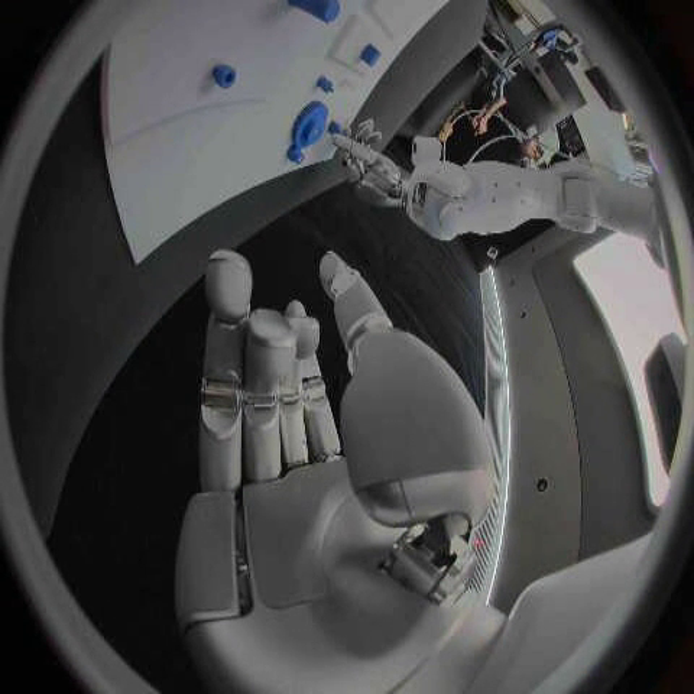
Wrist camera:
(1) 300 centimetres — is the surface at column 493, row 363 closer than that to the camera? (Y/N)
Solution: Y.
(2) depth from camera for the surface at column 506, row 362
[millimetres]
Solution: About 1336 millimetres from the camera.
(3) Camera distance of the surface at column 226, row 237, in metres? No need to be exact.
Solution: The depth is 0.26 metres.
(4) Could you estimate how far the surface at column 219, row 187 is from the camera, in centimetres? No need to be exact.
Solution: 16 centimetres from the camera.
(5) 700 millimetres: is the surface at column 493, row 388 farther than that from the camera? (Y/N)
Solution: Y.
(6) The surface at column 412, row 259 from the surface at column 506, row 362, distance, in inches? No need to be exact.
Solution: Looks like 44 inches.
